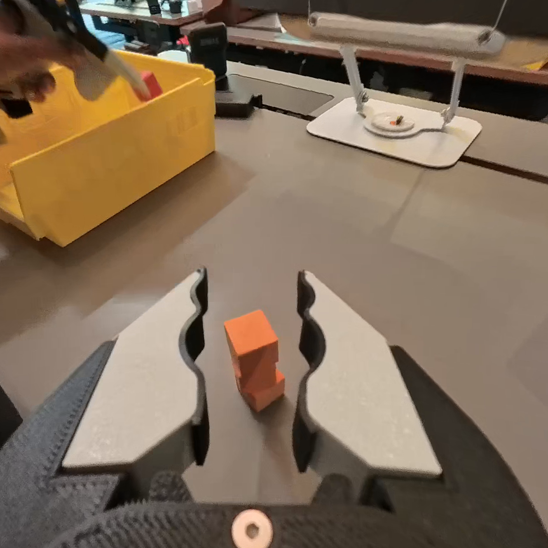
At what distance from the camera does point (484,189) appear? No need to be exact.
about 43 cm
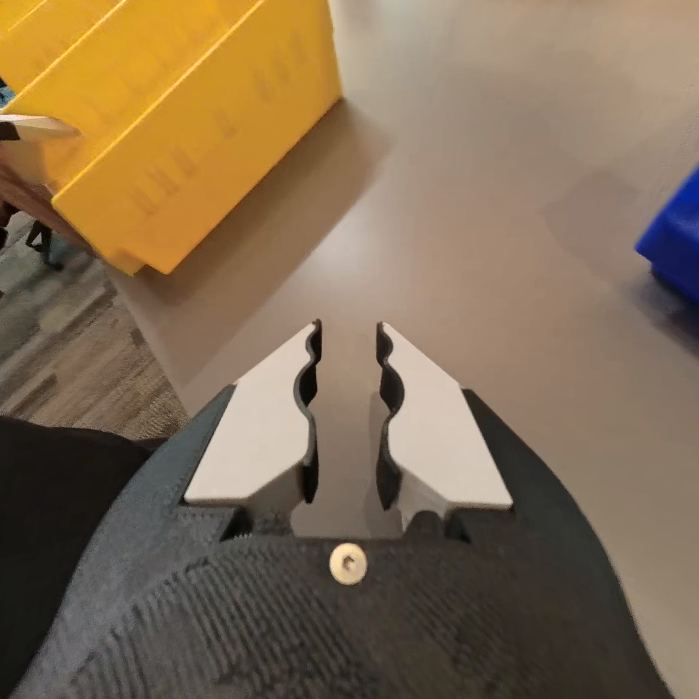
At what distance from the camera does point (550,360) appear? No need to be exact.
about 18 cm
